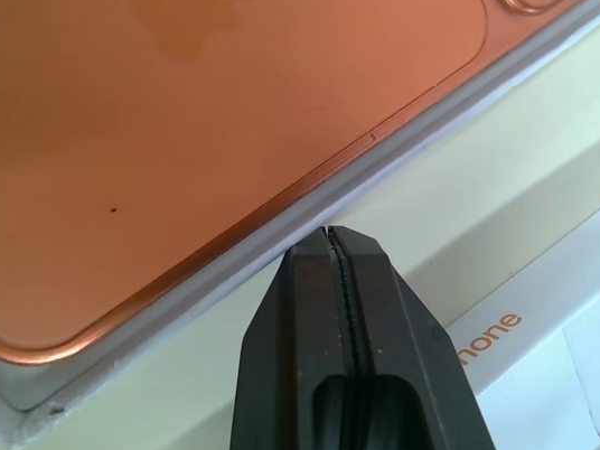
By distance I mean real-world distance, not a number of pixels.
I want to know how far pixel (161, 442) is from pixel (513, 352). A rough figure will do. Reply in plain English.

The distance from pixel (161, 442) to pixel (513, 352) is 0.09 m.

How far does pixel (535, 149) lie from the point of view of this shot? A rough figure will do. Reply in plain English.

The distance between the lens and pixel (535, 149) is 0.13 m.

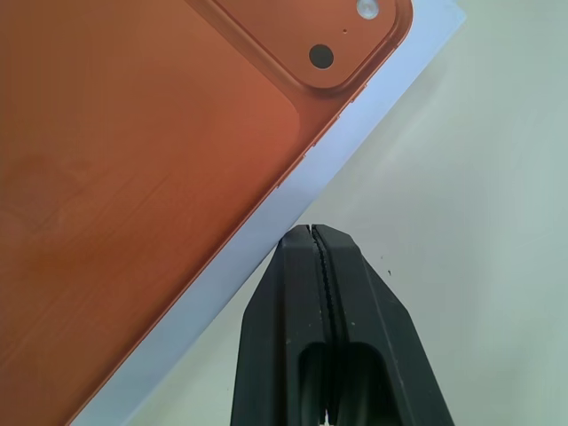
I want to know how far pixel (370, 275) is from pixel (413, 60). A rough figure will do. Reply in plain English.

The distance from pixel (370, 275) to pixel (413, 60) is 0.07 m.

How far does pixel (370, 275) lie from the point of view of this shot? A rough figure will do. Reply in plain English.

The distance between the lens and pixel (370, 275) is 0.07 m.

